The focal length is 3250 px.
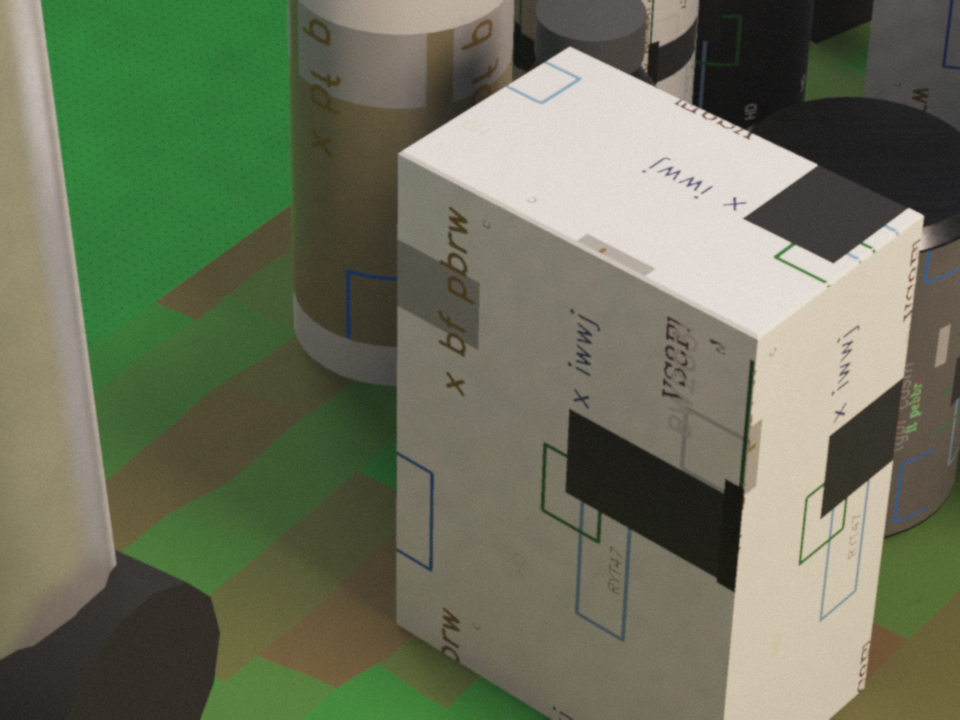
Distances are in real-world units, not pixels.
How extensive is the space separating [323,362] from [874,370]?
23.8cm

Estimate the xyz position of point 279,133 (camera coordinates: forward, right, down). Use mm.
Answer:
(2312, -143, -161)

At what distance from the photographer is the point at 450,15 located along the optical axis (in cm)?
91.0

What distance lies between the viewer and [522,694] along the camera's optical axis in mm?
877

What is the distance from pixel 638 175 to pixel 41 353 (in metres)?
0.187

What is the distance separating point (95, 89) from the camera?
2.352 m

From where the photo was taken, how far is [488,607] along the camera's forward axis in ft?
2.852

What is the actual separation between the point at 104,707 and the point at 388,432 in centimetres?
25.7

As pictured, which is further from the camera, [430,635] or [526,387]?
[430,635]

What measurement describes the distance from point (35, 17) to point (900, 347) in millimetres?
269

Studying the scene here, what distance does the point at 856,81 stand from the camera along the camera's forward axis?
1125 mm

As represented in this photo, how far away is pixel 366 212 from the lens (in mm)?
949

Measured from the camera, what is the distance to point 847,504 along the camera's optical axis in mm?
826

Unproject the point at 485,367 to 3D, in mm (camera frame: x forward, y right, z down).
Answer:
(822, 1, 2)

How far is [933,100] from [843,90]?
4.22 inches

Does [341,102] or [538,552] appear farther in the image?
[341,102]

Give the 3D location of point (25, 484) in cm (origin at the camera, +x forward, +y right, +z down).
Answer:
(68.9, -9.6, 2.6)

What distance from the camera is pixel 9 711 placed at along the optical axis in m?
0.718

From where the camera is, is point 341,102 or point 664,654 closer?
point 664,654

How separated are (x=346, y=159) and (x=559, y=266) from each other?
17.0cm

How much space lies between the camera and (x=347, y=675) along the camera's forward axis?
0.887m
